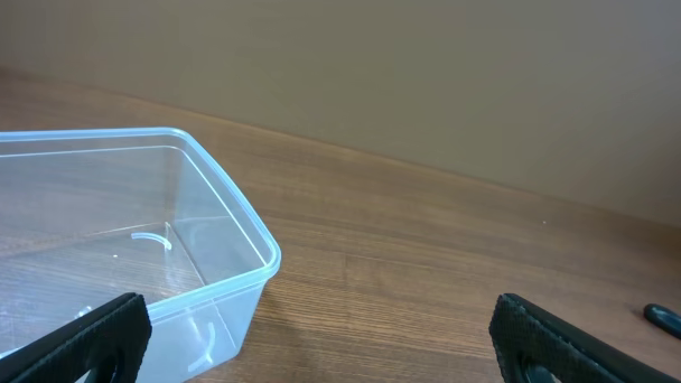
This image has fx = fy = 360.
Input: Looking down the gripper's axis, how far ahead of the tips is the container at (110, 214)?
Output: ~20.1 cm
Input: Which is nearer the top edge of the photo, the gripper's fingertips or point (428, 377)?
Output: the gripper's fingertips
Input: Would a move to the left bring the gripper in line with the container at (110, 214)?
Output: yes
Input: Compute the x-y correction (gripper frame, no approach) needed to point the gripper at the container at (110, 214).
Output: left: 18.5 cm; down: 9.2 cm
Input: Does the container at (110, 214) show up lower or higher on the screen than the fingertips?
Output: higher
